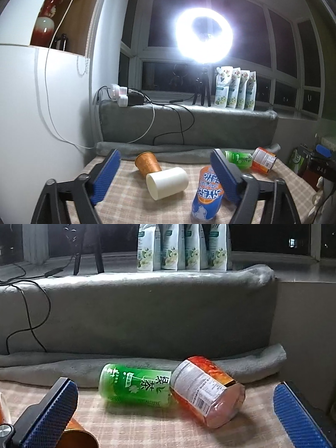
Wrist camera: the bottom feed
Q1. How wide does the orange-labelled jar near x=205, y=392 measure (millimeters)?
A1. 81 millimeters

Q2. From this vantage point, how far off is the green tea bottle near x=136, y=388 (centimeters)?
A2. 36.0 centimeters

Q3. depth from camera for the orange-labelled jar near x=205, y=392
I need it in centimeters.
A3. 31.0 centimeters

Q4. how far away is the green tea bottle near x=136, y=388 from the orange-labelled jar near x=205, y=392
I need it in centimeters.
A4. 11.4 centimeters

